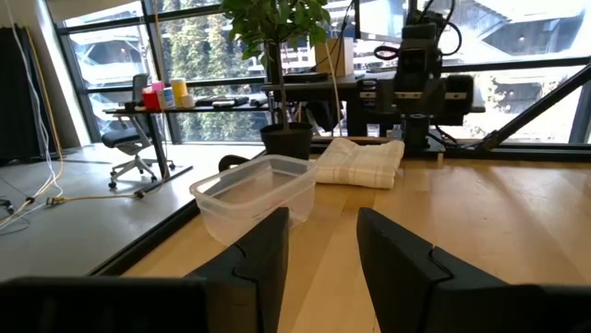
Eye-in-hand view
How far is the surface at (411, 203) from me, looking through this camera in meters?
About 0.51 m
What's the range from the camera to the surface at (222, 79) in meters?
About 3.48 m
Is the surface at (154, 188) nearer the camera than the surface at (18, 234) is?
No
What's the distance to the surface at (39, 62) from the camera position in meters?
About 3.73 m
